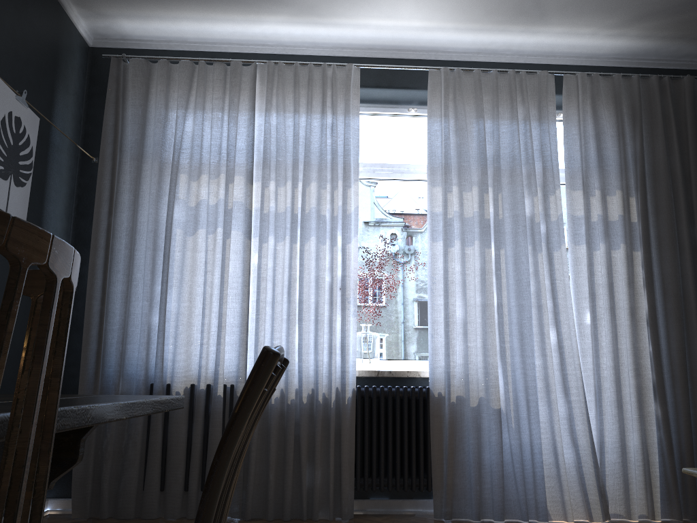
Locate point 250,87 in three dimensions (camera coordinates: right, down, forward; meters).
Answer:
(-0.62, -1.17, 3.85)

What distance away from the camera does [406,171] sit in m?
4.19

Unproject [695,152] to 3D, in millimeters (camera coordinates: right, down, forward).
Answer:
(2228, -759, 3877)

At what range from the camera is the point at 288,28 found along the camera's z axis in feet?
12.8

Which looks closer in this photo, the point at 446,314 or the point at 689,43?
the point at 446,314

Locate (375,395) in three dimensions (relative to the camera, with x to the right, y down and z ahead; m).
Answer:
(0.16, 0.73, 3.56)

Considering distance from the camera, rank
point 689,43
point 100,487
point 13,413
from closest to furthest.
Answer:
1. point 13,413
2. point 100,487
3. point 689,43

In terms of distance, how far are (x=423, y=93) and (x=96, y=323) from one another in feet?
8.47

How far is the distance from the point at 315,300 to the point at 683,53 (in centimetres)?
304

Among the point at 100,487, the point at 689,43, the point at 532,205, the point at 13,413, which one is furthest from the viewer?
the point at 689,43

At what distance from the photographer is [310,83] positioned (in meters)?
3.83

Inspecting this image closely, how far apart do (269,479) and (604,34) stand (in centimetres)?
346

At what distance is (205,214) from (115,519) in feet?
5.94

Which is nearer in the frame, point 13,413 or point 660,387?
point 13,413

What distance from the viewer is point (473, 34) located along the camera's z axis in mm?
3928

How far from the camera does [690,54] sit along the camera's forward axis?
4.13 m

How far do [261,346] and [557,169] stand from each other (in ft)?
7.11

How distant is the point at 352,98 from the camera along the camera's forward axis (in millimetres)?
3853

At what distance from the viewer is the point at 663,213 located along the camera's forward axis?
150 inches

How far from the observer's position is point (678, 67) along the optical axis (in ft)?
13.8

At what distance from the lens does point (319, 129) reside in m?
3.82

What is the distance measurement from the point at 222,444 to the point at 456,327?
2869mm

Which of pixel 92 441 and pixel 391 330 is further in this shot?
pixel 391 330
